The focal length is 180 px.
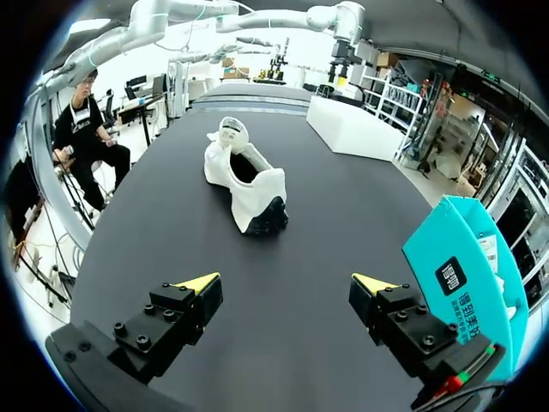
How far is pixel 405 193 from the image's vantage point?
0.51m

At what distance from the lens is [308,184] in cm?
43.9

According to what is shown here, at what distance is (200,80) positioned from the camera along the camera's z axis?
298.0 cm

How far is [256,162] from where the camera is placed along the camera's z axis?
331mm

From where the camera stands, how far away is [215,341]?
17.4 centimetres

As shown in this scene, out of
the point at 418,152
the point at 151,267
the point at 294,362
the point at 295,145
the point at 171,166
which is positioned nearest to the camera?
the point at 294,362

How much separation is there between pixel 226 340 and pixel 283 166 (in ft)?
1.41

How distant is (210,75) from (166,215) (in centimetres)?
454.4

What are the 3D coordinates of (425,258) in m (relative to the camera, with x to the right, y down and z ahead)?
(0.270, 0.093, 0.267)

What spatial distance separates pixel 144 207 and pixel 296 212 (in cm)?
33.4

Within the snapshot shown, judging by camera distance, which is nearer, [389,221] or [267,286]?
[267,286]

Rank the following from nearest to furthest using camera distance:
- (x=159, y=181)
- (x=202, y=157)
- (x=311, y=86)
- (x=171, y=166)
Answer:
(x=159, y=181)
(x=171, y=166)
(x=202, y=157)
(x=311, y=86)

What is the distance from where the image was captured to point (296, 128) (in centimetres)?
74.1

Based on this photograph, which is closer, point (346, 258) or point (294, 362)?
point (294, 362)

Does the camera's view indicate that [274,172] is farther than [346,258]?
No

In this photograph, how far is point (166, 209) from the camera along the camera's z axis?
0.31 metres

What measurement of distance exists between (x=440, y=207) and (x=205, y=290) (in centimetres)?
35.7

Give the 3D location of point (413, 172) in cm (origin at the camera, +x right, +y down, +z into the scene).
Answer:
(240.1, -72.3, 273.6)

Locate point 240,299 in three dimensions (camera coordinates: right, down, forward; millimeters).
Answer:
(-64, 122, 224)

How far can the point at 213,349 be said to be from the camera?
0.540 feet

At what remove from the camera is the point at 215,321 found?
194 mm

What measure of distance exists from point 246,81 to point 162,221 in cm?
441.5

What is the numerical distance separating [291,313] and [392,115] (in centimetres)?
465.4
